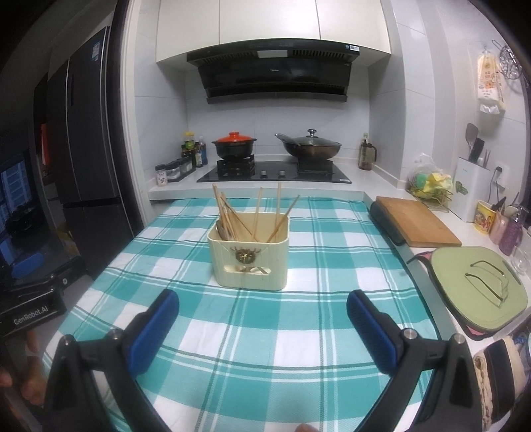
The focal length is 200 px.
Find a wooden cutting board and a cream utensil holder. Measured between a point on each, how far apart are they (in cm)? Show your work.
Wooden cutting board: pixel (421, 228), depth ≈ 45.8 cm
Cream utensil holder: pixel (236, 261), depth ≈ 39.4 cm
Difference across the image ≈ 51.4 cm
Depth difference = 45.8 − 39.4 = 6.4 cm
Total distance = √(difference across the image² + depth difference²) = √(51.4² + 6.4²) = 51.8 cm
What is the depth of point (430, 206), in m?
0.64
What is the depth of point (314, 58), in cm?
79.3
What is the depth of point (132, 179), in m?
0.81
